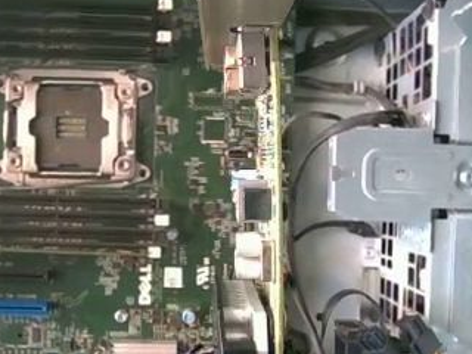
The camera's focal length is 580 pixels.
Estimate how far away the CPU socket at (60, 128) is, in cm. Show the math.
True size ≈ 8.2 cm
Edge pixels: (5, 126), (134, 131)
Size in the image = √((134 - 5)² + (131 - 126)²) = 129 px
Distance = focal length × true size / size in the image = 580 × 8.2 / 129 = 36.9 cm
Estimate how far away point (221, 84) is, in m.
0.378
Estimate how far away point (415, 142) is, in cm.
30.2
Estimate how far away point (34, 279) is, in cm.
37.3
